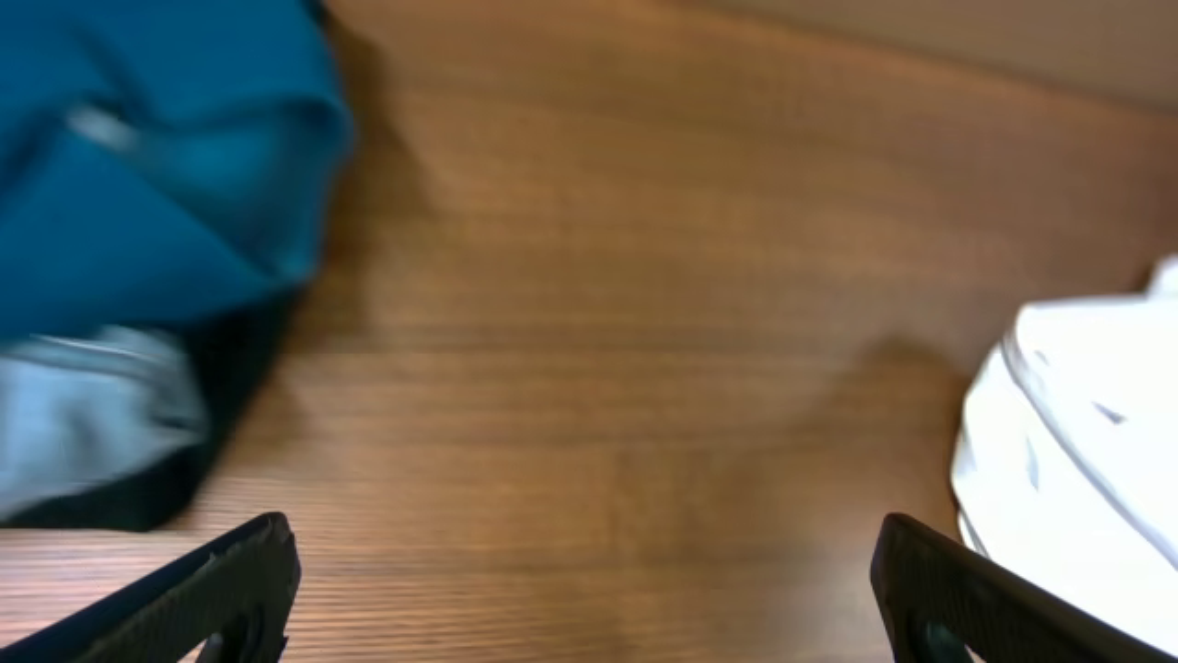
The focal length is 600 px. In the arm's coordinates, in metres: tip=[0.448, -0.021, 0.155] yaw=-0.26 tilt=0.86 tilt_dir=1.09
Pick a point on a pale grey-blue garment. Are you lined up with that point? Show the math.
Pale grey-blue garment: at (100, 398)
Spot straight below the gripper: (488, 557)
Error right in the image ≈ -0.117 m
Error up in the image ≈ 0.038 m
Image right, in the arm's axes = (cos(yaw), sin(yaw)) = (cos(-0.26), sin(-0.26)) = (0.966, -0.257)
Image up, in the arm's axes = (-sin(yaw), cos(yaw)) = (0.257, 0.966)
Move = error right × image right + error up × image up = -0.117 × (0.966, -0.257) + 0.038 × (0.257, 0.966) = (-0.103, 0.067) m
Goal = tip + move = (0.448, -0.021) + (-0.103, 0.067) = (0.345, 0.046) m
Distance to move = √((-0.103)² + 0.067²) = 0.123 m
Lined up (within 0.02 m)? 0.123 ≥ 0.02, so no
